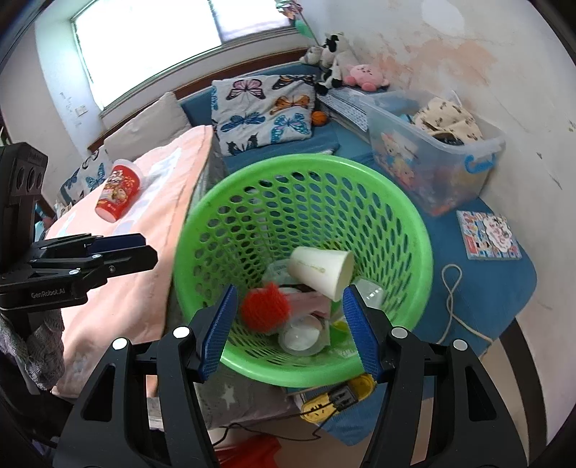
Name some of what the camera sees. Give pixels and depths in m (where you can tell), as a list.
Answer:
- green mesh basket (202, 252)
- bed (441, 246): 0.477 m
- red fuzzy ball (265, 306): 0.262 m
- white paper cup (320, 270): 0.299 m
- clear plastic lid (301, 335)
- small picture book (490, 236)

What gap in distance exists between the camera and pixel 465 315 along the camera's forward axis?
0.35m

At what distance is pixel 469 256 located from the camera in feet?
1.40

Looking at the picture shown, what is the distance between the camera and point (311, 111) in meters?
1.09

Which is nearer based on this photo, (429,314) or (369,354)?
(369,354)

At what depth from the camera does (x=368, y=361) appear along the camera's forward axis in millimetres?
72

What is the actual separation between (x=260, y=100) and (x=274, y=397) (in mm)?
1240

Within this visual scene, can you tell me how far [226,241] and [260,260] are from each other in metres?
0.09

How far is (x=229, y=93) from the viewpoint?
3.332 feet

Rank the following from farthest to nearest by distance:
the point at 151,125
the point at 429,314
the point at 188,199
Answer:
the point at 151,125, the point at 429,314, the point at 188,199

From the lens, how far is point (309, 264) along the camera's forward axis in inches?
12.30

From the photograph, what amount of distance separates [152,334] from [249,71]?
64.44 inches

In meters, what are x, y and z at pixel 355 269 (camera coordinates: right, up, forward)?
(0.116, -0.066, 0.376)

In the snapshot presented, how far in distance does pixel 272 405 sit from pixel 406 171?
668 mm

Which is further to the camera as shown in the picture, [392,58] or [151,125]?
[151,125]

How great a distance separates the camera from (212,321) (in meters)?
0.08

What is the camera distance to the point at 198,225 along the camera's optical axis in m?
0.25

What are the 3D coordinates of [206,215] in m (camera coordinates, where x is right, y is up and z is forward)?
(-0.102, 0.020, 0.259)
